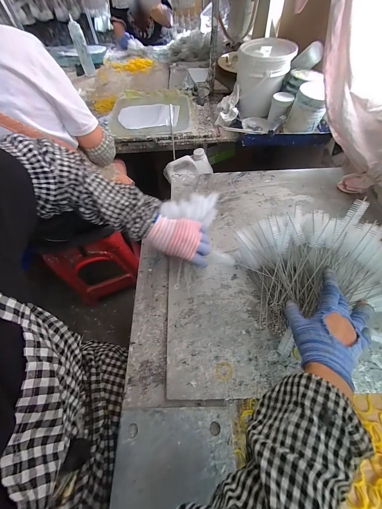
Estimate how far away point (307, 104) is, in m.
0.634
